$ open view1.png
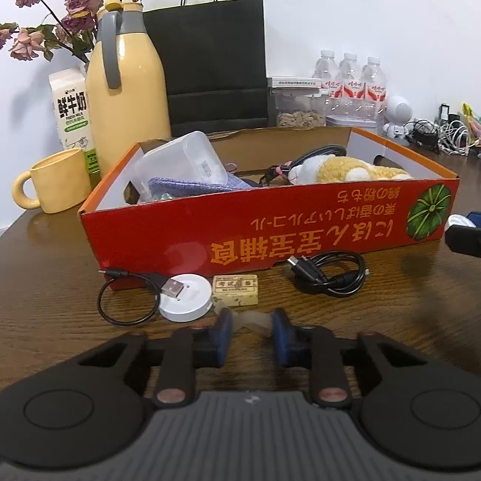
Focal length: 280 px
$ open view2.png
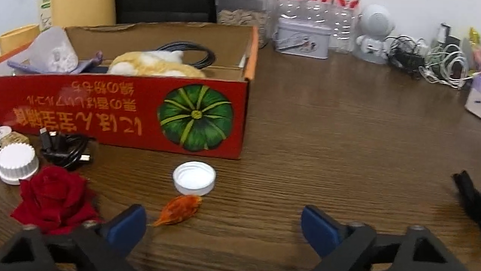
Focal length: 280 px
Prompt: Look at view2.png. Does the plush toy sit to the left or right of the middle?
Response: Left.

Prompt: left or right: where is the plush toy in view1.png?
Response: Right.

